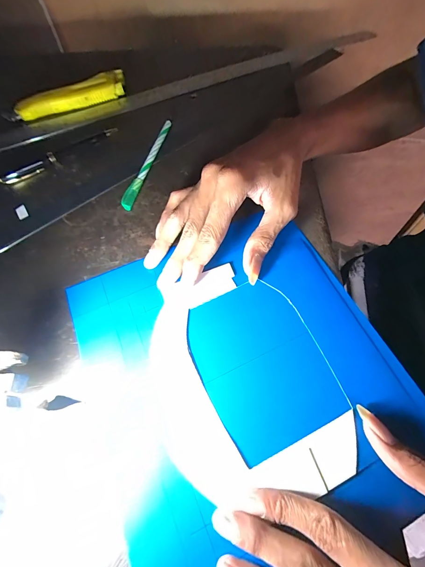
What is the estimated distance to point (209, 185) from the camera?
215 millimetres

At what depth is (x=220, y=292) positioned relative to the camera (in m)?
0.23

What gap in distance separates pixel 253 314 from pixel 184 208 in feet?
0.35

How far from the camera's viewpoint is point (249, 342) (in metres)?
0.21

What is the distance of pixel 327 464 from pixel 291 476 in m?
0.02

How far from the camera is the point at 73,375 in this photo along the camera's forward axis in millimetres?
203

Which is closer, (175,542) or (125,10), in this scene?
(175,542)

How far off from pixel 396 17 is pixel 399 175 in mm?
411

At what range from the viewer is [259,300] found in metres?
0.22

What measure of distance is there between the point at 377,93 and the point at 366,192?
0.69 m

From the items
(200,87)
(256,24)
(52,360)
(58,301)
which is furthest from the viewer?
(256,24)

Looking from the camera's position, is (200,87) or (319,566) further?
(200,87)

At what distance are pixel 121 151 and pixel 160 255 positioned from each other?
17.0 cm

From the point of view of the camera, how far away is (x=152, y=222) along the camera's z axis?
0.859 feet

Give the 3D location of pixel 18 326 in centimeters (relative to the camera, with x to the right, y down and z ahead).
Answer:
(-15.4, 3.4, 22.1)

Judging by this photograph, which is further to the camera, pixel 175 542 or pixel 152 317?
pixel 152 317

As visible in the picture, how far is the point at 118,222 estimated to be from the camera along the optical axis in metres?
0.26

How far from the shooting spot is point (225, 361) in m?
0.20

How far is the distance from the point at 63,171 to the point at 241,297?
0.800 feet

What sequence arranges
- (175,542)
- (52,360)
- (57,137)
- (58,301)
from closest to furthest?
1. (175,542)
2. (52,360)
3. (58,301)
4. (57,137)

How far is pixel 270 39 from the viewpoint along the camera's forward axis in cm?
56.7

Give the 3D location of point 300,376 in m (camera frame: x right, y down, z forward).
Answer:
(0.064, 0.066, 0.196)

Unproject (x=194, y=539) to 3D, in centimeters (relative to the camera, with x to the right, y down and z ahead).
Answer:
(-1.0, 14.4, 15.7)
